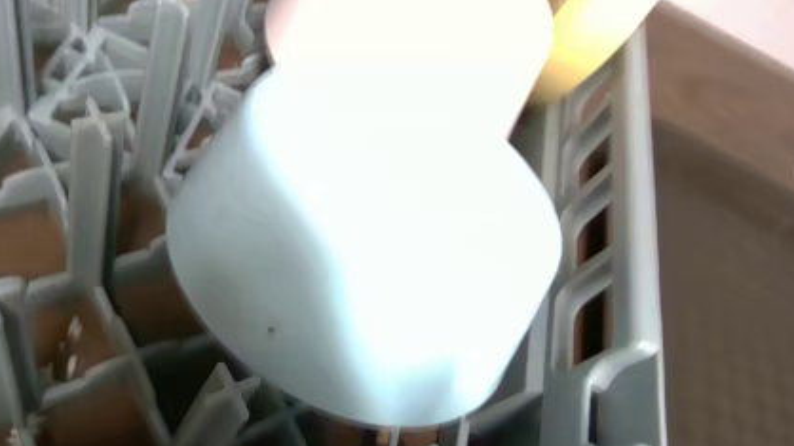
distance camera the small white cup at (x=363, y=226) approximately 14.2 centimeters
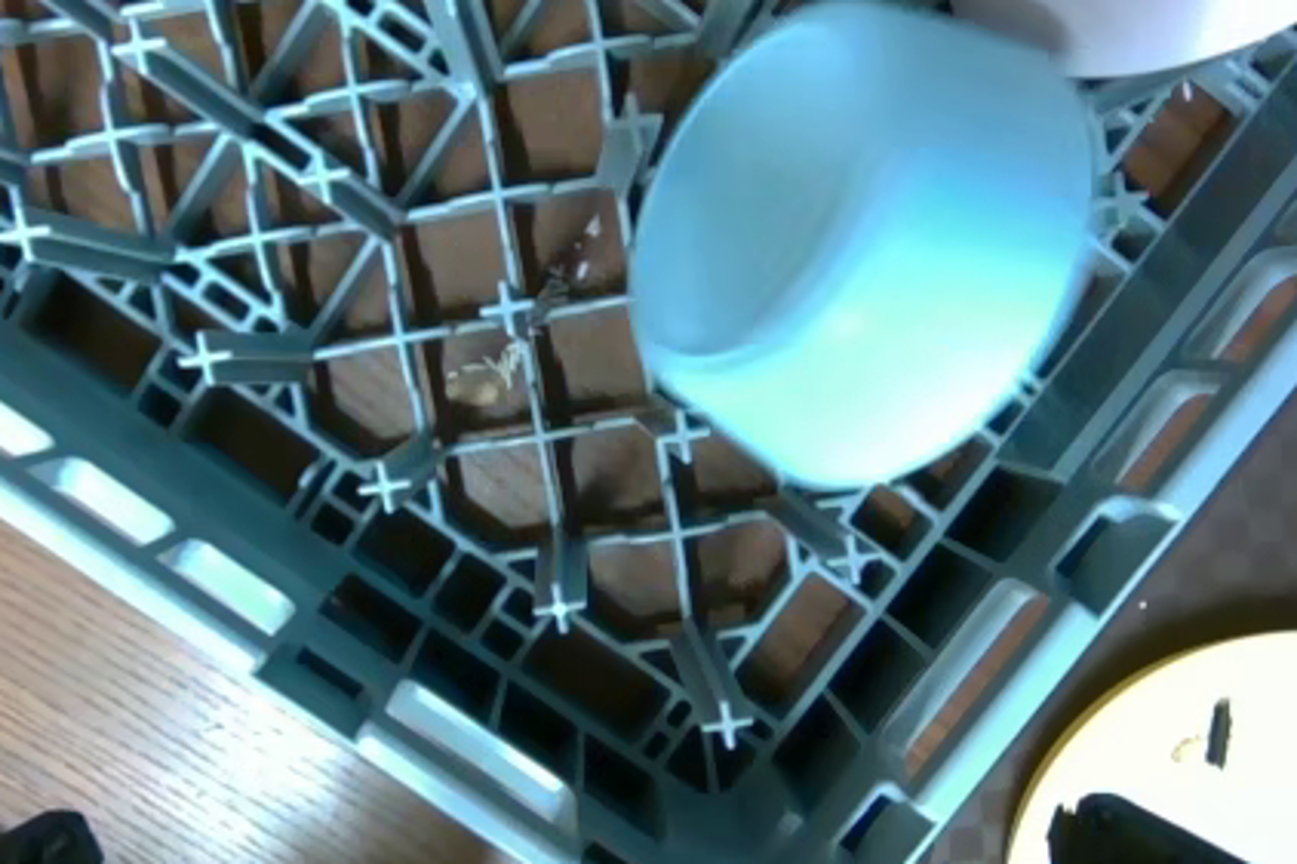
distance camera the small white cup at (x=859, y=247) approximately 22.1 centimeters
